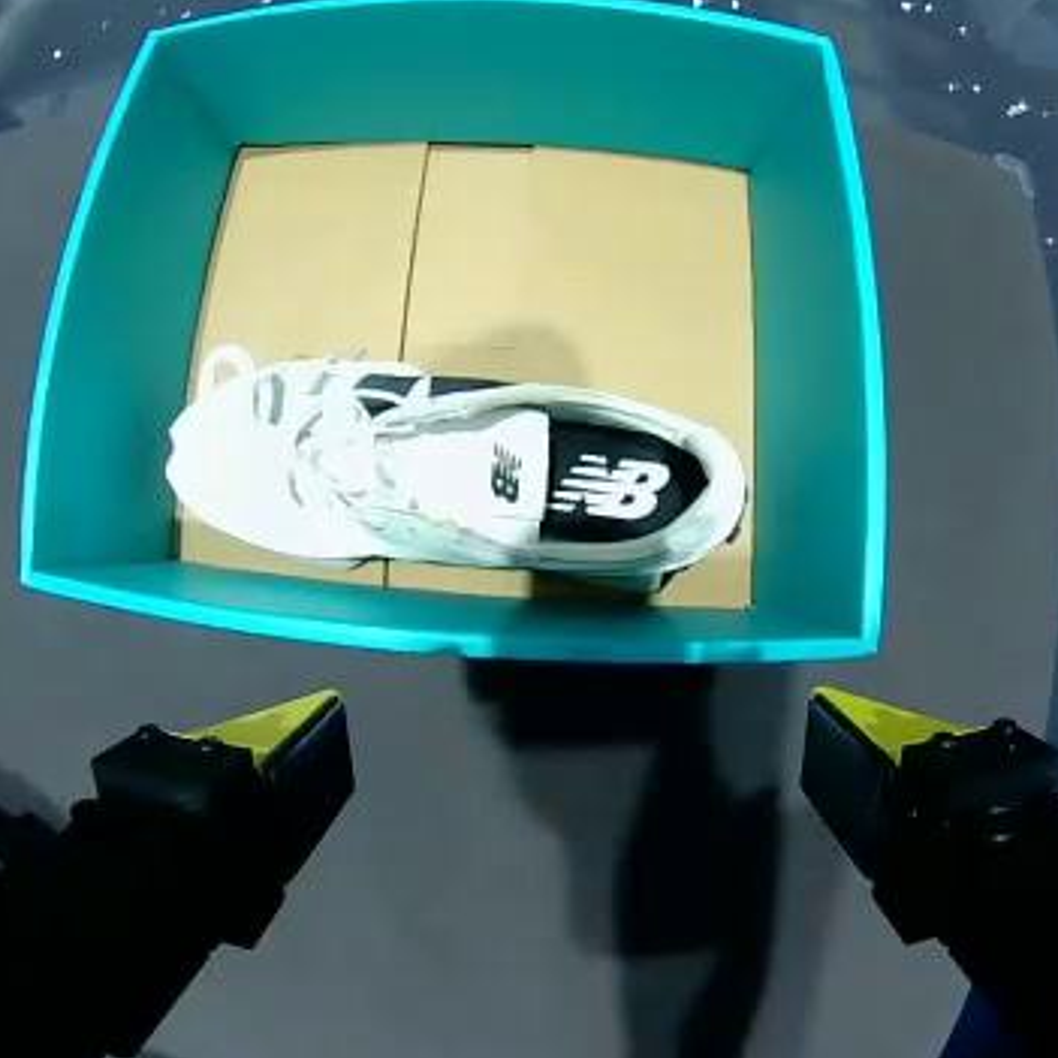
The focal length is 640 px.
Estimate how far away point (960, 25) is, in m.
0.439
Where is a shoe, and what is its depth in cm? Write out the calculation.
Position in the image: (327, 459)
Edge pixels: (448, 562), (467, 382)
Size in the image = sqrt((467 - 448)**2 + (562 - 382)**2) = 181 px
True size ~ 7.8 cm
Distance from the camera = focal length * true size / size in the image = 640 * 7.8 / 181 = 27.6 cm
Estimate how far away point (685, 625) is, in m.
0.272
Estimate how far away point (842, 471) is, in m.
0.258
